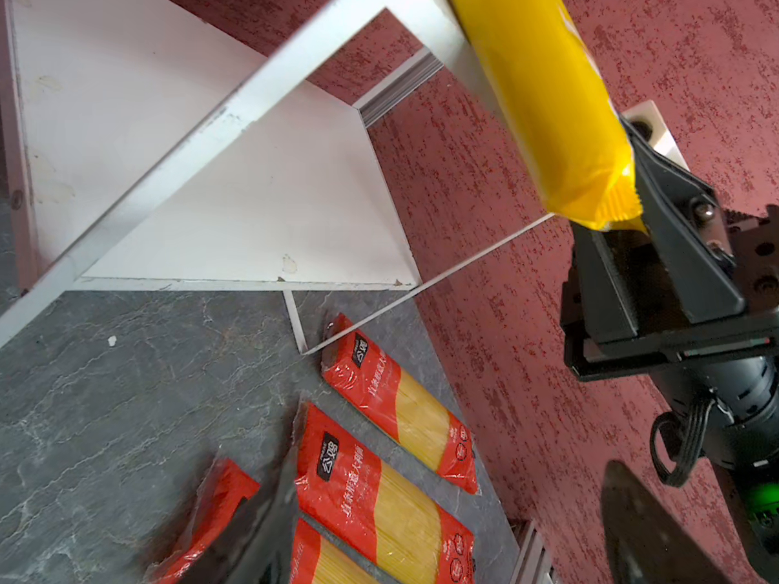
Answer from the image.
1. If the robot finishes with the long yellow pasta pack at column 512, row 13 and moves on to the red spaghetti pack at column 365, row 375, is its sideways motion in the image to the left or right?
left
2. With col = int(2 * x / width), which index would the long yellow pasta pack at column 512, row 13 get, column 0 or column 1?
column 1
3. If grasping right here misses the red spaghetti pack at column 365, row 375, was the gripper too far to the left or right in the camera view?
right
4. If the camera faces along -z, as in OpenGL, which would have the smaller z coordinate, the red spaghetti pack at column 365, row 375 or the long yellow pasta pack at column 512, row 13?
the red spaghetti pack
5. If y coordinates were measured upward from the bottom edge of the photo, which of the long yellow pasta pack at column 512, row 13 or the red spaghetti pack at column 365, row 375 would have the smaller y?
the red spaghetti pack
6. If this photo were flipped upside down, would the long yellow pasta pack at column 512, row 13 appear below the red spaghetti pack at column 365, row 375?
yes
